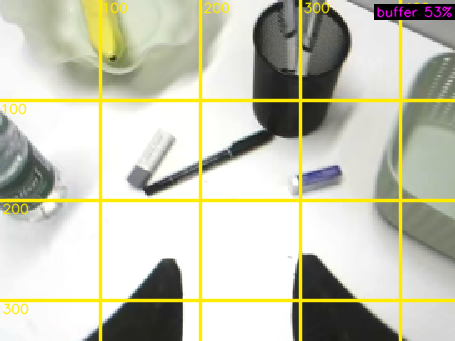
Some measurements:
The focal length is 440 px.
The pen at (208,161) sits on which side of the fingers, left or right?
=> Left
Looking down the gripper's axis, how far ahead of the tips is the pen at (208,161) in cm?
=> 30.0 centimetres
